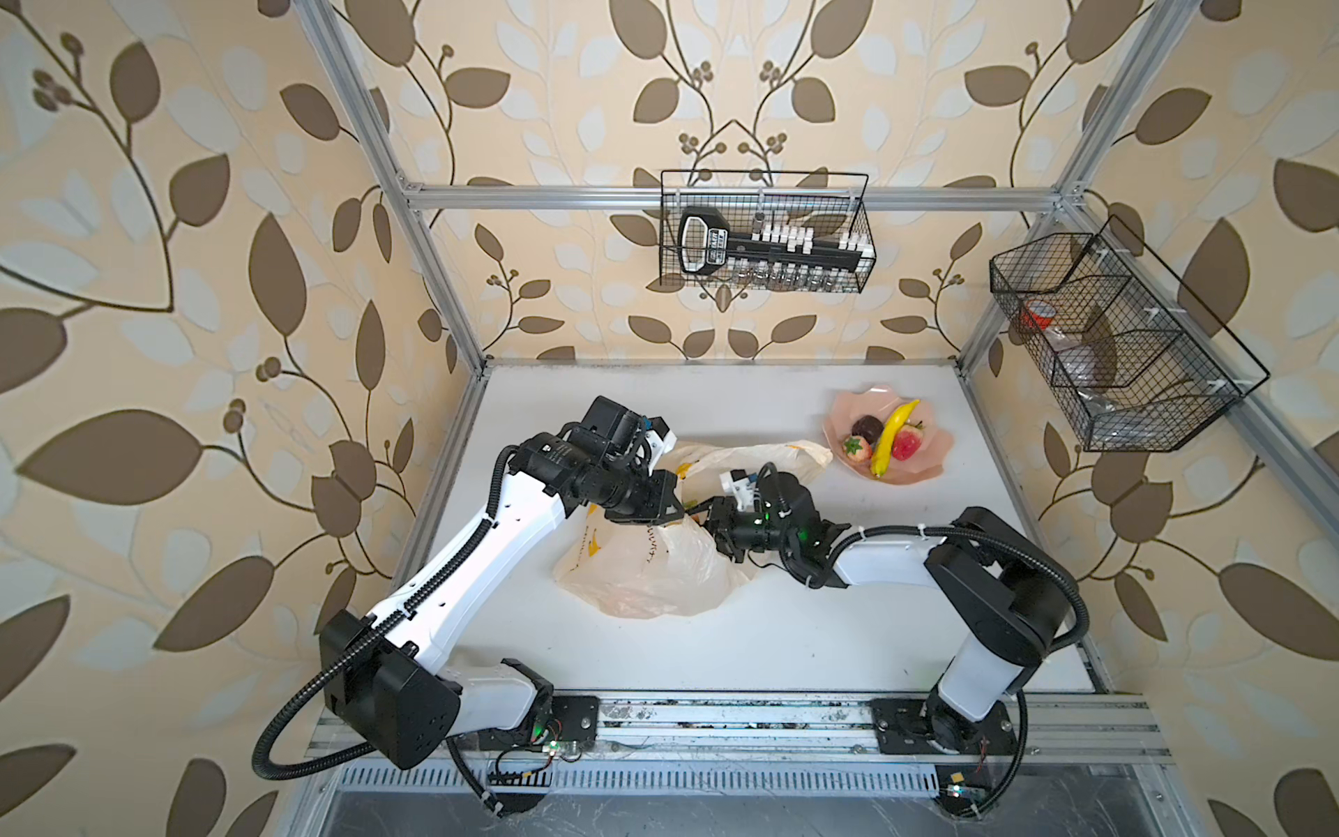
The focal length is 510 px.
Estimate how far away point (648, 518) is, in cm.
64.5
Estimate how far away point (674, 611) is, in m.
0.78
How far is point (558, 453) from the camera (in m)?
0.53
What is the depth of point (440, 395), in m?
1.07
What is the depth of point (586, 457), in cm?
53.4
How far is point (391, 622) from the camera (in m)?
0.41
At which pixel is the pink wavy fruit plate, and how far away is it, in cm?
(842, 409), 109.4 cm
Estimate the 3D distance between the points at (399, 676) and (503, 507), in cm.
15.5
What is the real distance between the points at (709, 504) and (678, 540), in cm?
11.5
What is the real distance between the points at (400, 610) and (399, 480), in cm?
64.3
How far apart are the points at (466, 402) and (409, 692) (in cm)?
92.9
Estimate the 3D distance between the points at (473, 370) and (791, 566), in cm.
92.6
